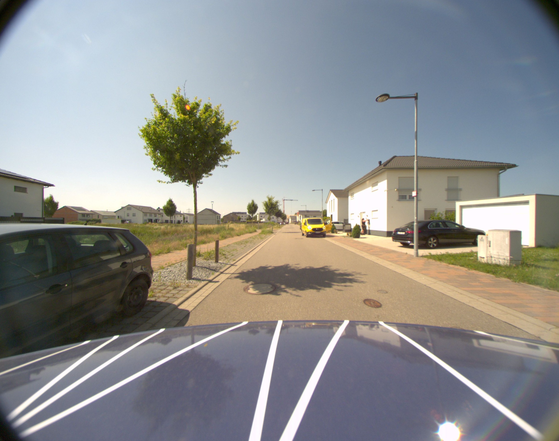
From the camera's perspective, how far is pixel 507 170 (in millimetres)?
15823

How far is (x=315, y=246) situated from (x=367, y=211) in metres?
10.3

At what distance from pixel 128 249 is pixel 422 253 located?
1103 centimetres

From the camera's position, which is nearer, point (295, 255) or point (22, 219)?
point (295, 255)

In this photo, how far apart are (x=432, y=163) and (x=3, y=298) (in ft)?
75.7

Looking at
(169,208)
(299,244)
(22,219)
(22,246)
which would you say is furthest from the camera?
(169,208)

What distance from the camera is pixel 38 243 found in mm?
2182

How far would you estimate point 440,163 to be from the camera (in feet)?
57.1

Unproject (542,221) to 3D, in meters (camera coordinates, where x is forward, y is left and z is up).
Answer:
(9.44, -12.58, 0.07)

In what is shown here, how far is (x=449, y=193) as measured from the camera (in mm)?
16245

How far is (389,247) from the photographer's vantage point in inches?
448

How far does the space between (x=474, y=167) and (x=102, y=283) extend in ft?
73.7

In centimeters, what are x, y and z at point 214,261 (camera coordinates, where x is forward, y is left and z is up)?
(808, 270, -158)

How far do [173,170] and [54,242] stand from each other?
3.58 metres

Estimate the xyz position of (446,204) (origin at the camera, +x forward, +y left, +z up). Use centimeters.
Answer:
(1619, -1365, 151)

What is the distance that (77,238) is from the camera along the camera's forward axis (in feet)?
9.02

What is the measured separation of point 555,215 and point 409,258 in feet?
28.3

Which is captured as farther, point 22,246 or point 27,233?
point 27,233

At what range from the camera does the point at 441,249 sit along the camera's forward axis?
34.2 feet

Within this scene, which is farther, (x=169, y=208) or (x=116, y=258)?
(x=169, y=208)

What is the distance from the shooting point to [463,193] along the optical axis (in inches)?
636

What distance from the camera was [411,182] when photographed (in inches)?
647

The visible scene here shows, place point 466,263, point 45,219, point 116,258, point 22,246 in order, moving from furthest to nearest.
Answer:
point 45,219 → point 466,263 → point 116,258 → point 22,246
